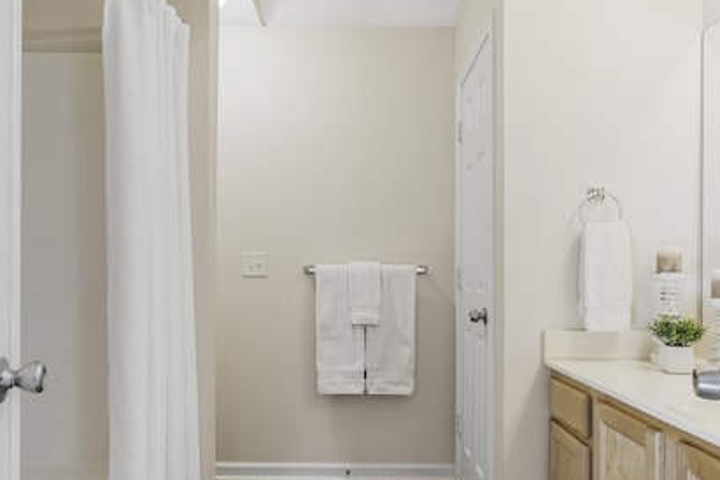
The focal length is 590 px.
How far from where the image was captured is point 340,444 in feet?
9.86

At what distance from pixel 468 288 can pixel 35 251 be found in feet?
5.62

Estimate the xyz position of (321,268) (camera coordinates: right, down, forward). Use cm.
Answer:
(-20, 15, 299)

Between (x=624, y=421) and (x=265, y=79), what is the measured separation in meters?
2.39

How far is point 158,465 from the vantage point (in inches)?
58.5

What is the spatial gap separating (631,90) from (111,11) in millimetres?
1589

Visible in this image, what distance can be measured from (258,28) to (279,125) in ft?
1.67

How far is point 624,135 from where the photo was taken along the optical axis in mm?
1965

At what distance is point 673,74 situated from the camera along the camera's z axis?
1956mm

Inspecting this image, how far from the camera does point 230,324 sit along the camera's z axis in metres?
3.05

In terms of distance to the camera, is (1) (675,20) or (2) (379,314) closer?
(1) (675,20)

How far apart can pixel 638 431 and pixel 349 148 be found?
82.7 inches

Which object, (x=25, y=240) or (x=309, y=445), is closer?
(x=25, y=240)

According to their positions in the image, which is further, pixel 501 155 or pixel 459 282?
pixel 459 282

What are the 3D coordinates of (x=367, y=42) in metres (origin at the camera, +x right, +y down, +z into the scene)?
(0.04, -1.02, 3.11)

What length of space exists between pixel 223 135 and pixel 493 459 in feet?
6.72

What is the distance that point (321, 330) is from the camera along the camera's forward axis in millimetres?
2966

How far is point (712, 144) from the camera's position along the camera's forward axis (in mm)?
1889

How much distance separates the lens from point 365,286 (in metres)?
2.96

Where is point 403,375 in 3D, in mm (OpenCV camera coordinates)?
(223, 693, 2954)

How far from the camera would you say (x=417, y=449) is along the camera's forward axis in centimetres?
300
